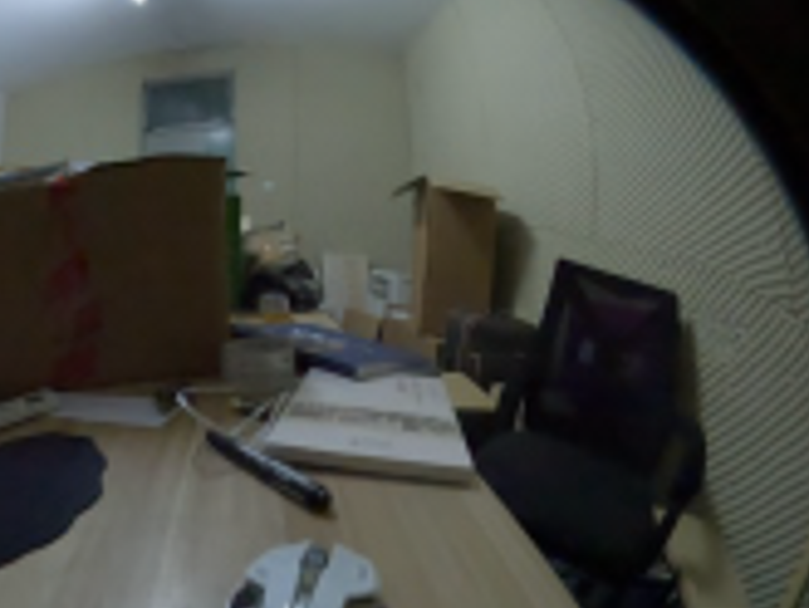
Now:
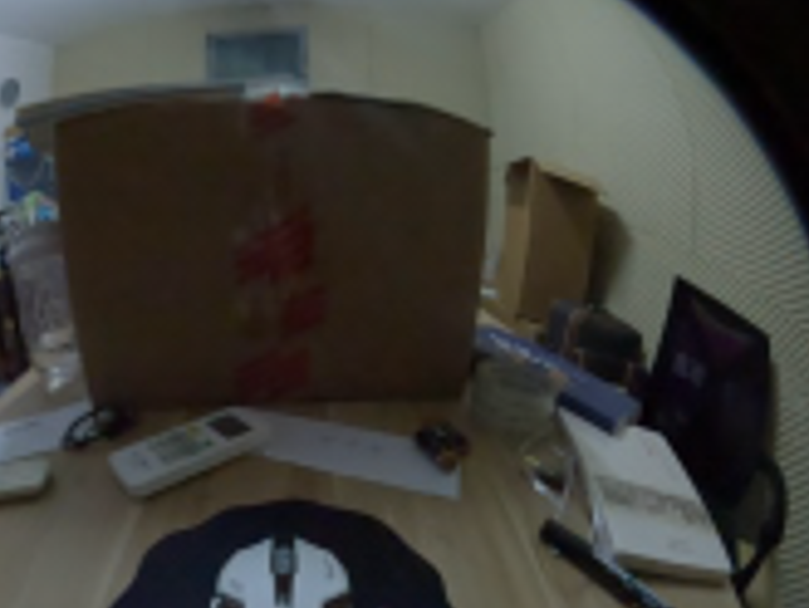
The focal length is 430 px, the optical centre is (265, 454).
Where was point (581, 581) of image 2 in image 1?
[226, 468]
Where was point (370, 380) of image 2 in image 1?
[144, 364]
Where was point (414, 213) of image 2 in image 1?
[157, 237]
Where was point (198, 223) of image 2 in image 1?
[21, 269]
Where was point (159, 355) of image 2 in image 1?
[5, 360]
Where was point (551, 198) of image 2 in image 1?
[447, 212]
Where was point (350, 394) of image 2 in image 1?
[132, 377]
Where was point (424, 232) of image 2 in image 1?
[166, 249]
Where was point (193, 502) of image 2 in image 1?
out of view
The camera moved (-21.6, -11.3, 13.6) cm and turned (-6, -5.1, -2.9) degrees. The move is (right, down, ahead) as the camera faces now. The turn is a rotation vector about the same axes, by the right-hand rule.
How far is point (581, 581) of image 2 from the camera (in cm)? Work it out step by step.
In image 1: (226, 468)
Lens distortion: too large to triangulate
Depth by eye ≈ 22.4 cm
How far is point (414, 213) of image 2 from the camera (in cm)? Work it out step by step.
In image 1: (157, 237)
Lens distortion: too large to triangulate
Depth by eye ≈ 32.9 cm
